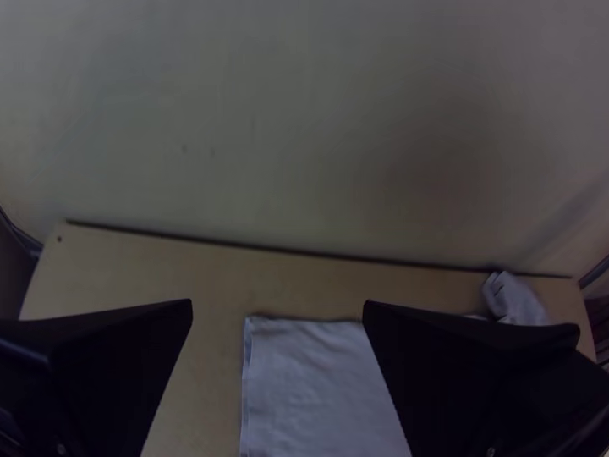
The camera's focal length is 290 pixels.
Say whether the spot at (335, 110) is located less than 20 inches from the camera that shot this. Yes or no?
yes
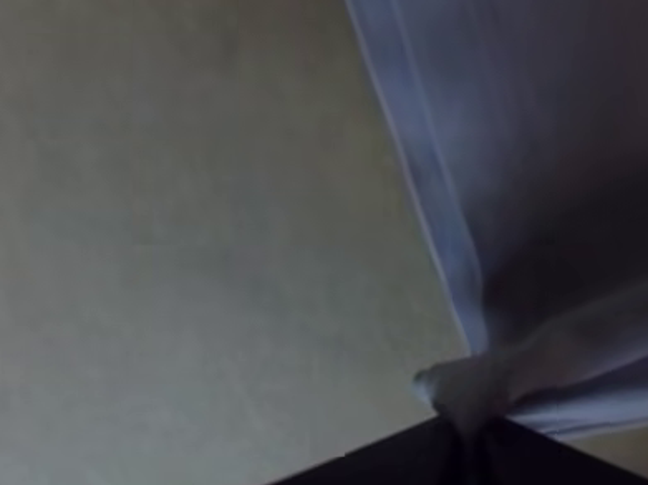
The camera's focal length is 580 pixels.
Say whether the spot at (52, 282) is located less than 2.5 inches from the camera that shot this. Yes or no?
no
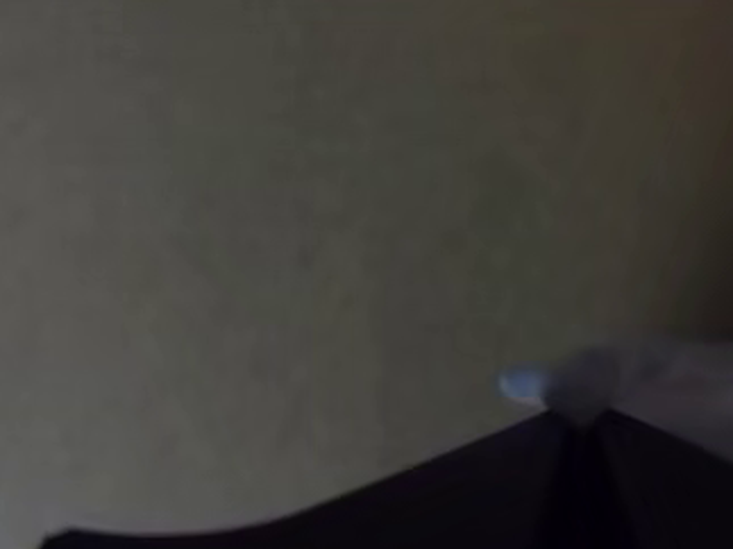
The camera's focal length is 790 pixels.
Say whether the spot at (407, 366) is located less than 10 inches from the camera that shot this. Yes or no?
yes
